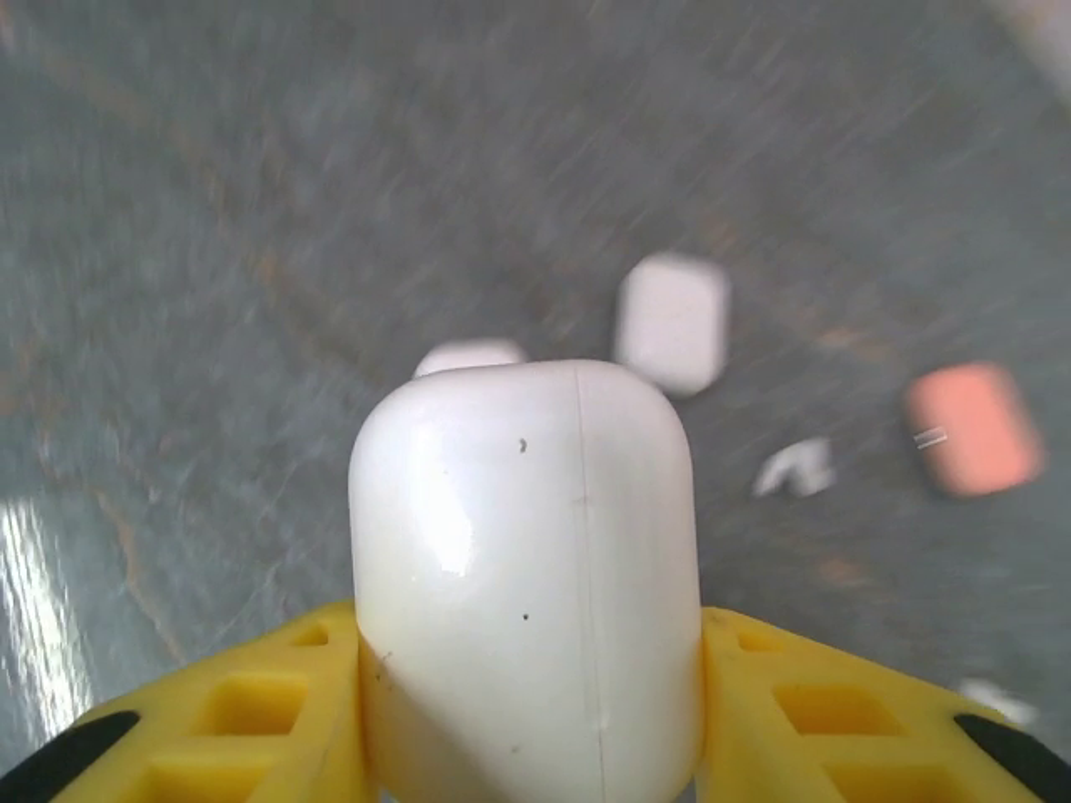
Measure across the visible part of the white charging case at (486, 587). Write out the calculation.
True size ≈ 4.3 cm
Edge pixels: (356, 594), (697, 577)
Size in pixels = √((697 - 356)² + (594 - 577)²) = 341 px
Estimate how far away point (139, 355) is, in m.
0.24
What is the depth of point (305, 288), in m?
0.27
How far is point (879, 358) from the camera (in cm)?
32.0
